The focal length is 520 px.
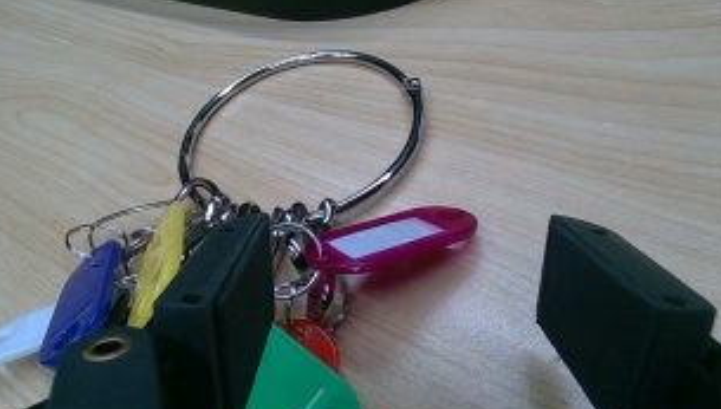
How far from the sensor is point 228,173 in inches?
6.80

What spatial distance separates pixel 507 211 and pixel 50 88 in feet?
0.684

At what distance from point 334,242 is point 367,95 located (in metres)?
0.080

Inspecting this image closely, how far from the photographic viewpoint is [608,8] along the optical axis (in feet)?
0.625

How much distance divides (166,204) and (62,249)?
0.036 metres

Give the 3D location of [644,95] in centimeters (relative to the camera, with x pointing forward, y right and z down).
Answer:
(15.9, 8.7, -3.3)

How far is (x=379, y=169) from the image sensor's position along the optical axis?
0.525 ft

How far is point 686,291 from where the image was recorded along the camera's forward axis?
0.069 meters

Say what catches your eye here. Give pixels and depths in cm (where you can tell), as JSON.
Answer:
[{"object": "pink tag", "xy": [395, 237], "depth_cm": 12.3}, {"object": "metal ring", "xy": [301, 128]}]

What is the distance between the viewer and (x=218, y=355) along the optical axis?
0.069 metres

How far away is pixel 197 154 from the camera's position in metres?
0.182

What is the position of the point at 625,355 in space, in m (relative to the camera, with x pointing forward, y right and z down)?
(0.072, 0.038, 0.022)

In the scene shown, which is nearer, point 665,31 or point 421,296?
point 421,296

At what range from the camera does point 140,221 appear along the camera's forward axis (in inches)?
6.54

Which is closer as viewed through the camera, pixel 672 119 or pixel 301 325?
pixel 301 325

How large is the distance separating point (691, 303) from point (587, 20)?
151mm

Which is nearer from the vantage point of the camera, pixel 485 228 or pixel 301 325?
pixel 301 325

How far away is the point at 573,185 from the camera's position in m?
0.142
